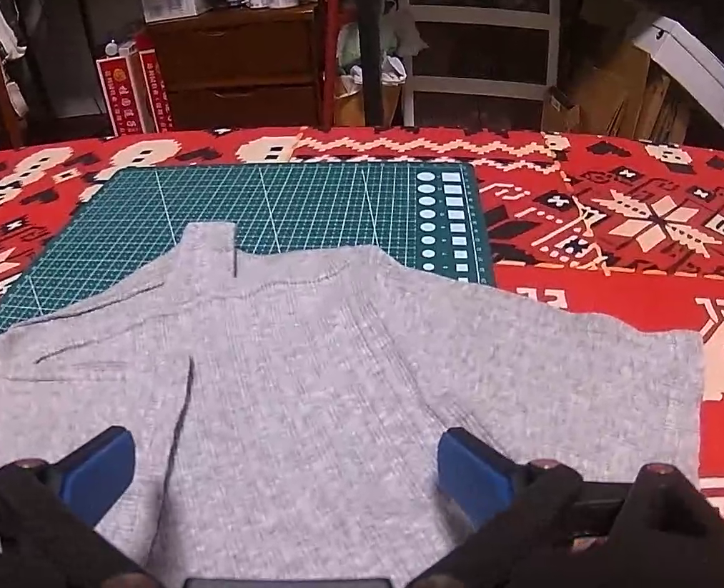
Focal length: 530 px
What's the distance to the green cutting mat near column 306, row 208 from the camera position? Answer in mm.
358 mm
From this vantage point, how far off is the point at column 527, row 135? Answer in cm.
45.4 cm
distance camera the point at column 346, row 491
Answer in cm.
18.0 cm
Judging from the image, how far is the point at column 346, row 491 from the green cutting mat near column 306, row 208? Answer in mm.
223 mm
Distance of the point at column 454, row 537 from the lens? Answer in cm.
16.1 cm
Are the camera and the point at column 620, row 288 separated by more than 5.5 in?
Yep
